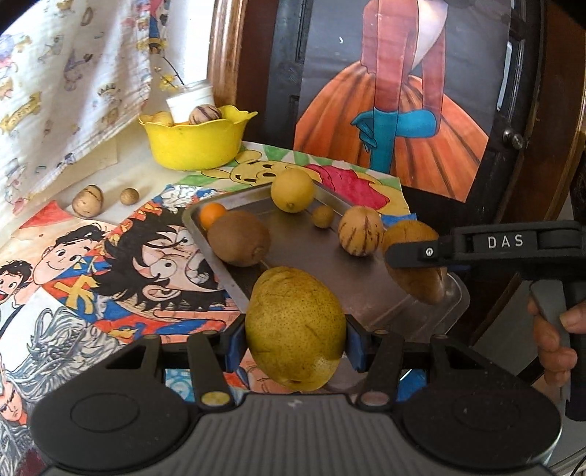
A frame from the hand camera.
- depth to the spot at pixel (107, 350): 0.161 m
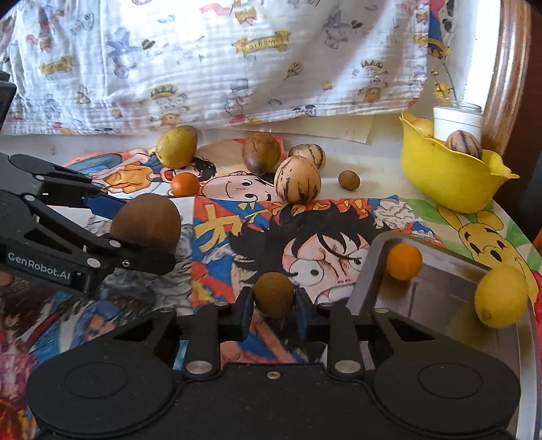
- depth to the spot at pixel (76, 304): 0.144 m
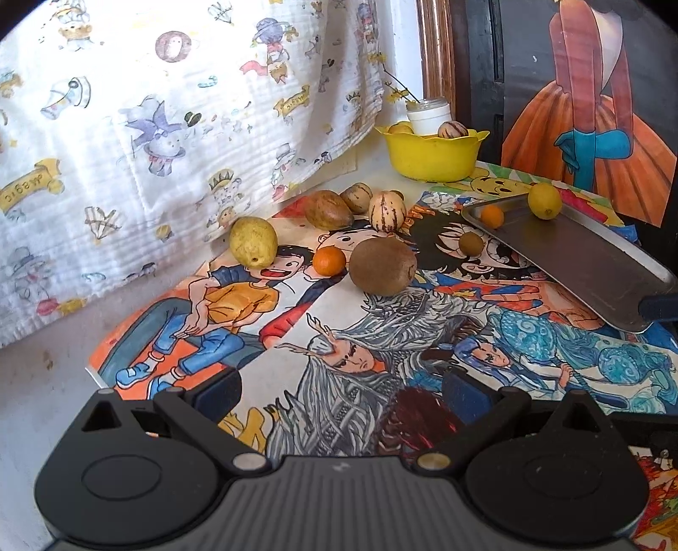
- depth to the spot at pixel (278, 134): 0.333 m
